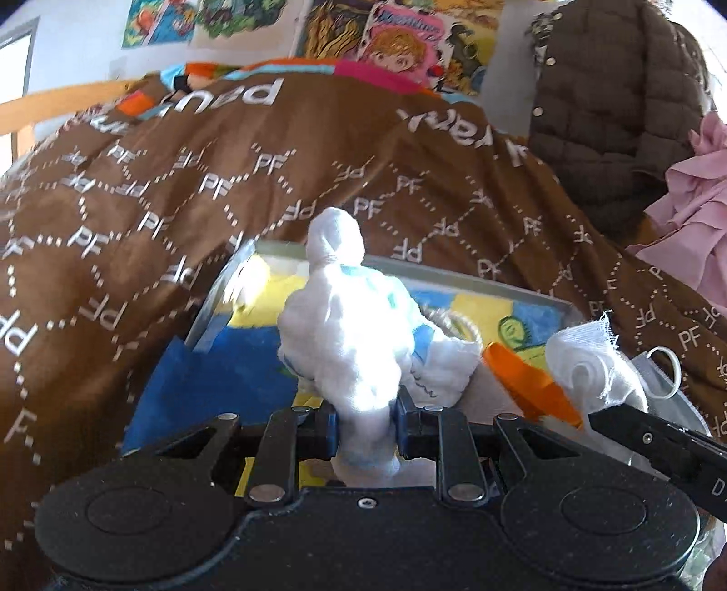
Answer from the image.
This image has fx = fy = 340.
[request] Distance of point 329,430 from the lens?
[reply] About 9.7 centimeters
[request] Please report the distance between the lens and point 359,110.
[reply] About 42.5 centimeters
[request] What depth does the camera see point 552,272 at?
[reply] About 38.7 centimeters
